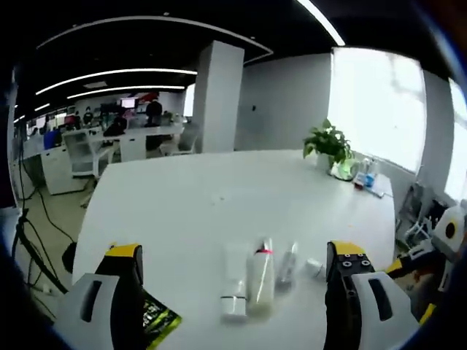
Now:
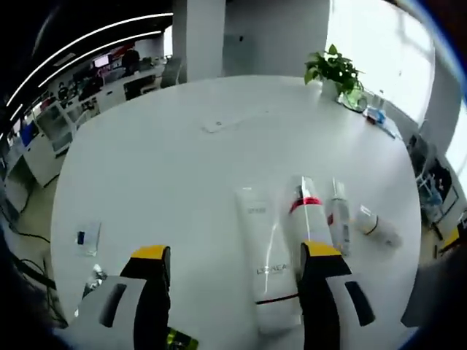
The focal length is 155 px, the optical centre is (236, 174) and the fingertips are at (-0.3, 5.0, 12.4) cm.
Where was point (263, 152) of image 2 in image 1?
[249, 221]
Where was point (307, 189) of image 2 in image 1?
[267, 244]
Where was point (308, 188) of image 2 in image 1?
[268, 244]
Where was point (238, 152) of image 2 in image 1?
[232, 219]
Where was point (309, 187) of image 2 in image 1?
[269, 243]
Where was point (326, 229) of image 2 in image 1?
[271, 268]
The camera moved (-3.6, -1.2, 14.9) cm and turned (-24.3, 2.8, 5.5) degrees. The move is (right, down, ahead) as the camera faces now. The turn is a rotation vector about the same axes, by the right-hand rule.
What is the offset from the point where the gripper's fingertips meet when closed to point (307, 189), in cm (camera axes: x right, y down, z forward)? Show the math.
In image 1: (267, 244)
Lens distortion: small
With the camera's turn undone = (267, 244) rotated by (24.3, -2.8, -5.5) degrees = (260, 171)
Disparity in x = 260 - 307 = -47 px
Pixels from centre = 260 - 236 = 24 px
Depth = (focal length * move right - pixels from centre * move ahead) / disparity = (155 * (-3.6) - 24 * 14.9) / (-47) = (-558 - 357.6) / (-47) = -915.6 / (-47) = 19.5 cm
Right of the camera ~ 9.7 cm
Down from the camera ~ 1.9 cm
Offset = (right, down, depth) - fingertips = (9.7, 1.9, 19.5) - (-0.3, 5.0, 12.4) = (10.0, -3.1, 7.1) cm
Between the fingers? no
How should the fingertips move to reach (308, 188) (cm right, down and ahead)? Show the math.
In image 1: (268, 244)
Lens distortion: small
With the camera's turn undone = (268, 244) rotated by (24.3, -2.8, -5.5) degrees = (261, 171)
Disparity in x = 261 - 308 = -47 px
Pixels from centre = 261 - 236 = 25 px
Depth = (focal length * move right - pixels from centre * move ahead) / disparity = (155 * (-3.6) - 25 * 14.9) / (-47) = (-558 - 372.5) / (-47) = -930.5 / (-47) = 19.8 cm
Right of the camera ~ 10.0 cm
Down from the camera ~ 1.9 cm
Offset = (right, down, depth) - fingertips = (10.0, 1.9, 19.8) - (-0.3, 5.0, 12.4) = (10.3, -3.1, 7.4) cm
Between the fingers? no
